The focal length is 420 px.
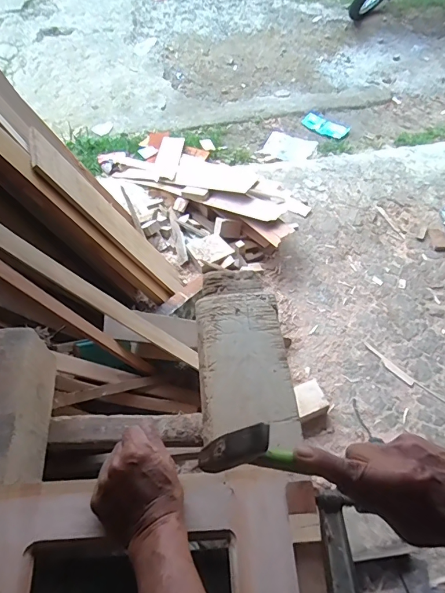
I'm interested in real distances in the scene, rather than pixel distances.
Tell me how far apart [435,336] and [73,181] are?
1246 millimetres

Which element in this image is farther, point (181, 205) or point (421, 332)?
point (181, 205)

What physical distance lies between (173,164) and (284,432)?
1.526 meters

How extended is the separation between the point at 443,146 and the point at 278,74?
1.100 meters

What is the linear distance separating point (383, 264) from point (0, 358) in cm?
137.4

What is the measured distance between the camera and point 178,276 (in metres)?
1.523

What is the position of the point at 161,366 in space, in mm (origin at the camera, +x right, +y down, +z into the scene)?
(-185, 216, 1299)

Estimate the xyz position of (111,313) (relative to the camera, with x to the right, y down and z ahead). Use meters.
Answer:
(-0.225, 0.035, 0.860)

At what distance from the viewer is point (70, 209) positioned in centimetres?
101.0

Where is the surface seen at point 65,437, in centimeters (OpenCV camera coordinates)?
(-26.3, 23.6, 71.0)

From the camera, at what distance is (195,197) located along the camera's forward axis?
1.699 metres

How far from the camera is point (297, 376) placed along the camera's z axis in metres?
1.367

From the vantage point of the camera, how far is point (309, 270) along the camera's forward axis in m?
1.606

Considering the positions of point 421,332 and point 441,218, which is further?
point 441,218

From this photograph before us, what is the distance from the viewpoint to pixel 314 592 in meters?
0.450

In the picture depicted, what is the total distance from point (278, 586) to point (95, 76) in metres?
2.780

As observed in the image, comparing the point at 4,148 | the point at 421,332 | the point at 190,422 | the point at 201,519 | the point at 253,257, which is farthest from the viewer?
the point at 253,257

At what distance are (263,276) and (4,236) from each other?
40.63 inches

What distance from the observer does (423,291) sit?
1544mm

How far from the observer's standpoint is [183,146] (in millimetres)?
2074

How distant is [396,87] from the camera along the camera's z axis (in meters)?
2.386

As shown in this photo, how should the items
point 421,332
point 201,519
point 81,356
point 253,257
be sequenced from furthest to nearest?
point 253,257
point 421,332
point 81,356
point 201,519

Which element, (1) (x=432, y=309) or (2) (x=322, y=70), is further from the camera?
(2) (x=322, y=70)
